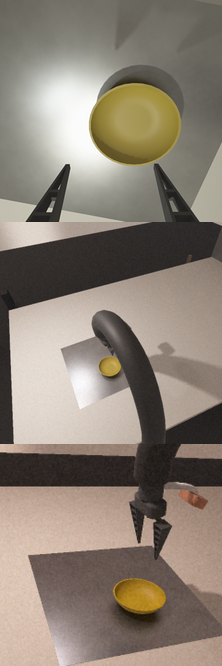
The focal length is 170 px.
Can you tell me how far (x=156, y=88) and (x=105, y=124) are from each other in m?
0.09

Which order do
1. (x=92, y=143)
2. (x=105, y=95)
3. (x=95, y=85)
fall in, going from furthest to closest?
(x=92, y=143), (x=95, y=85), (x=105, y=95)

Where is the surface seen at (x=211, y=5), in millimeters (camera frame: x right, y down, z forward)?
(117, -124, 200)

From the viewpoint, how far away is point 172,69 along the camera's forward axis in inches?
9.01

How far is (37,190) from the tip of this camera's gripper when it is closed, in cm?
26.2

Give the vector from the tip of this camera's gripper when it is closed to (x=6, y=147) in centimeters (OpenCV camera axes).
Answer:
(-18.1, 2.0, 16.1)

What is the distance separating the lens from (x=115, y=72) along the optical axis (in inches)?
9.26

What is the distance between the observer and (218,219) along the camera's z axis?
0.32m

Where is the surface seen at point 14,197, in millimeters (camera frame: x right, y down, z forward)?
(-189, 169, 335)

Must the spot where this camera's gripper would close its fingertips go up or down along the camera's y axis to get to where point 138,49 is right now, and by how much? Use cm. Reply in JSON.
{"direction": "up", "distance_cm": 12.3}

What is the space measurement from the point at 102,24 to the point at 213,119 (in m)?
0.20

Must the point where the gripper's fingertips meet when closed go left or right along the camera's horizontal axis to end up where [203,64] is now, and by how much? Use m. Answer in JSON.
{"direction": "right", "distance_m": 0.121}

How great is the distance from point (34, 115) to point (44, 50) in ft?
0.33

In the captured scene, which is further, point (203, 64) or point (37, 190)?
point (37, 190)

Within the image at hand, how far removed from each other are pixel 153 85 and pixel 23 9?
0.20 meters

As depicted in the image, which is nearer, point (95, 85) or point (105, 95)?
point (105, 95)

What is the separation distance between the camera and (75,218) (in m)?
0.34

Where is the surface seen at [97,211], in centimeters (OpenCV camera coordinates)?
(-2.6, 19.7, 33.3)

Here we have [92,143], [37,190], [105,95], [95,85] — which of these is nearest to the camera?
[105,95]

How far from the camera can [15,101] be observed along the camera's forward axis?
10.30 inches

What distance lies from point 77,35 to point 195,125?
0.21 m

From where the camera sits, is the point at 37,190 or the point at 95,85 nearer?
the point at 95,85

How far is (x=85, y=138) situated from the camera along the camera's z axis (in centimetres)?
27.6

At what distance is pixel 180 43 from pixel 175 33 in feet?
0.05

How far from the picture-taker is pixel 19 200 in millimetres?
337

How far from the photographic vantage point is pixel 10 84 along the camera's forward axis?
0.829ft

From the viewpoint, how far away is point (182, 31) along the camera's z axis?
0.21 m
